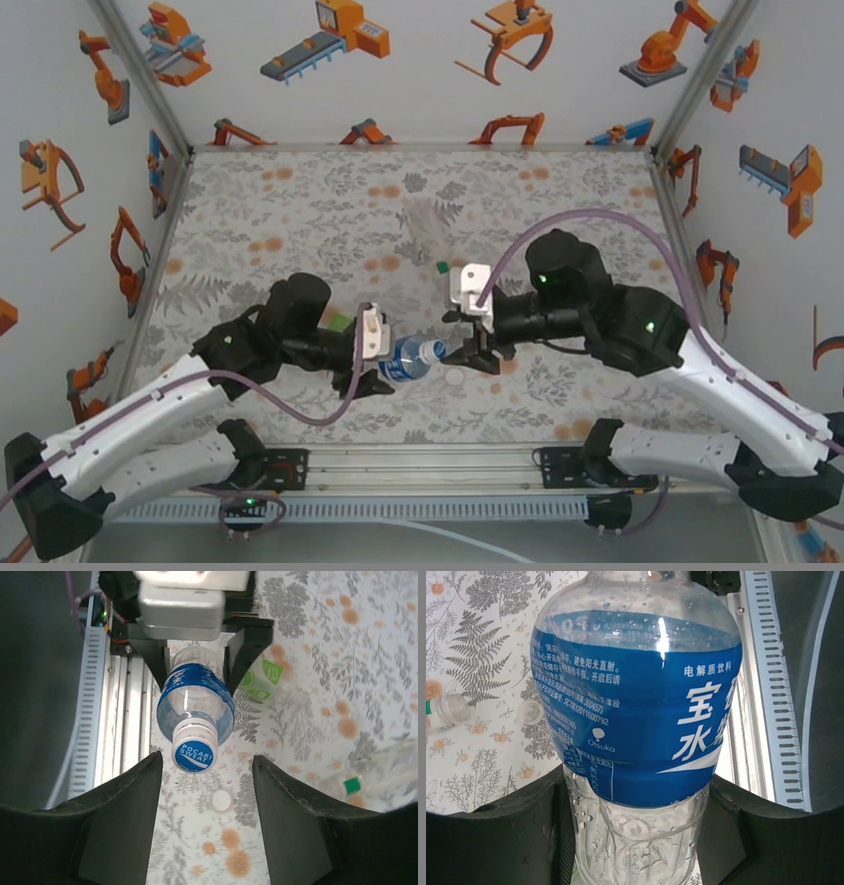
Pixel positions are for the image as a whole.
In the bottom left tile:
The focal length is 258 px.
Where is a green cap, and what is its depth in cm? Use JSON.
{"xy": [351, 784], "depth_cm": 43.0}
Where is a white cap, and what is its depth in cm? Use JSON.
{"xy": [222, 799], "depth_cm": 44.1}
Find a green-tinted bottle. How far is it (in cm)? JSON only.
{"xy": [261, 679], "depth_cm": 44.4}
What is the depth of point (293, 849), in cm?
7.7
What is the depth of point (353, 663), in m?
0.541
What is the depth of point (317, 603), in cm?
56.9
